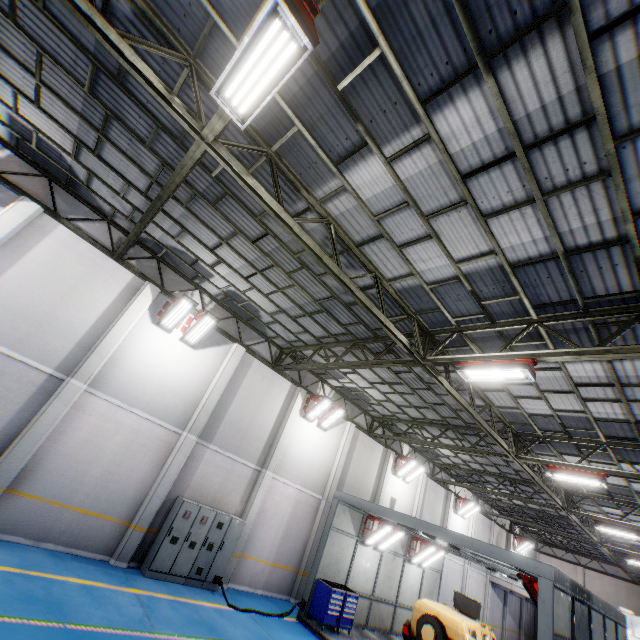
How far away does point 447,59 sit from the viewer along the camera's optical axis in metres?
4.40

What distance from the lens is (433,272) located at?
25.5ft

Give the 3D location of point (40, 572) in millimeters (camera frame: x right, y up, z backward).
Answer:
(-6711, -6063, -7684)

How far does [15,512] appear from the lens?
865cm

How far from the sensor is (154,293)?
11.6 m

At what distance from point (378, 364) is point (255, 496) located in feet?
25.7

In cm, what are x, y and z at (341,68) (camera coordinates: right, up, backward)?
(33, 388, -494)

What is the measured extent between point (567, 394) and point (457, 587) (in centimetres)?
2088

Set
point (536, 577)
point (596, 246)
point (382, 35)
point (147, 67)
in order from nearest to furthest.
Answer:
point (382, 35) → point (147, 67) → point (596, 246) → point (536, 577)

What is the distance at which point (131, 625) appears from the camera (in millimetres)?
7176

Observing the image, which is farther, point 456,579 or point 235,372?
point 456,579

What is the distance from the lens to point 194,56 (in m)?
5.52

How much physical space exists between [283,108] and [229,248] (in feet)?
16.3

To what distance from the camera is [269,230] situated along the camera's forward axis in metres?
8.58

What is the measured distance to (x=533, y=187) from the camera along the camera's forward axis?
529 cm

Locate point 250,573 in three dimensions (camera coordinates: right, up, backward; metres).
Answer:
(-2.77, -10.10, -12.75)

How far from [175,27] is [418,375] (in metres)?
11.8

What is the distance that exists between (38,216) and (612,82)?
1363 cm

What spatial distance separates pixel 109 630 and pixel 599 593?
137 feet

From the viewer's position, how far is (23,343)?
9.21 meters

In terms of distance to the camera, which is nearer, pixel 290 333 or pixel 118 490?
pixel 118 490

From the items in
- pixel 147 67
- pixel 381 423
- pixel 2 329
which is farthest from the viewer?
pixel 381 423

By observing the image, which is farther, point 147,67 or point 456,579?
point 456,579
